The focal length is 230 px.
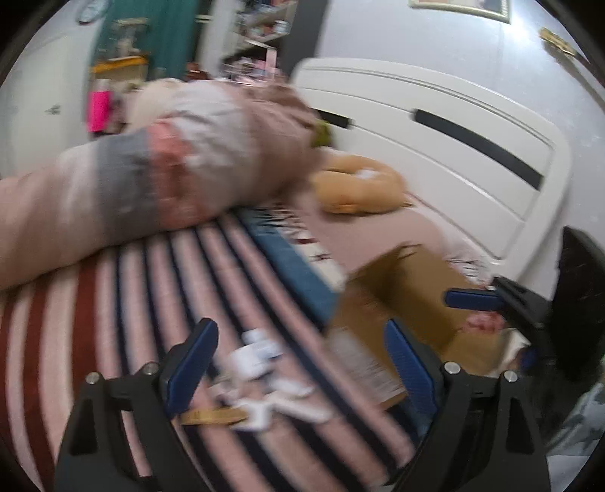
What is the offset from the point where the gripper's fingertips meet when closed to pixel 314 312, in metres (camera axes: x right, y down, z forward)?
(0.024, 0.071, 0.299)

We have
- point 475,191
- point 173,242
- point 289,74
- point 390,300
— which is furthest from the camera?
point 289,74

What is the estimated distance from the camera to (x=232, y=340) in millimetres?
349

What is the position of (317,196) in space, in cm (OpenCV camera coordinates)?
(3.8, -15.1, 57.3)

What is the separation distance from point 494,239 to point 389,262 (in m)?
0.539

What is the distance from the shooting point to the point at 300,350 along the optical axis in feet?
1.179

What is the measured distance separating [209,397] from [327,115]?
1.204m

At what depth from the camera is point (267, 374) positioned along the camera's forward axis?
0.316 m

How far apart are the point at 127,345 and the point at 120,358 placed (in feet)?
0.095

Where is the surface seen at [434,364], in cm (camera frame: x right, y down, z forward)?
(5.4, 4.4, 7.6)

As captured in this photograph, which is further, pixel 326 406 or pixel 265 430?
pixel 326 406

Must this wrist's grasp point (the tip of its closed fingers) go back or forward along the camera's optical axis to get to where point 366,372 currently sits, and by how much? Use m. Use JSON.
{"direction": "forward", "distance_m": 0.154}

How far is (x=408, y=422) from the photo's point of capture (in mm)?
270

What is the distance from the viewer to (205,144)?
0.430 meters

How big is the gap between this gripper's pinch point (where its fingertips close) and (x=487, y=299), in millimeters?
170

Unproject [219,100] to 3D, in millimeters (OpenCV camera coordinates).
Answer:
(-191, -361, 427)

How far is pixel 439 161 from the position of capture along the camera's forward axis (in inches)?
25.76

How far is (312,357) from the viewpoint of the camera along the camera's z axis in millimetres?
353

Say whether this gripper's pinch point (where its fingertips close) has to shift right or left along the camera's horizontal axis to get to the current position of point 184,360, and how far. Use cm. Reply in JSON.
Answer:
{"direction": "left", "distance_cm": 4.8}

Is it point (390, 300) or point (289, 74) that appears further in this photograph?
point (289, 74)

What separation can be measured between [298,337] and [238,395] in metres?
0.146

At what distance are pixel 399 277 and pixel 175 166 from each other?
0.511 meters

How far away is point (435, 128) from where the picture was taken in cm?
62.9

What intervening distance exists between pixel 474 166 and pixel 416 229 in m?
0.352

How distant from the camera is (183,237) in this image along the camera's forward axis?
1.723ft

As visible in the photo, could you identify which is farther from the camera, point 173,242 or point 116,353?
point 173,242

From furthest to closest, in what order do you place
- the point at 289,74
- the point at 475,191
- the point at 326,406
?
the point at 289,74, the point at 475,191, the point at 326,406
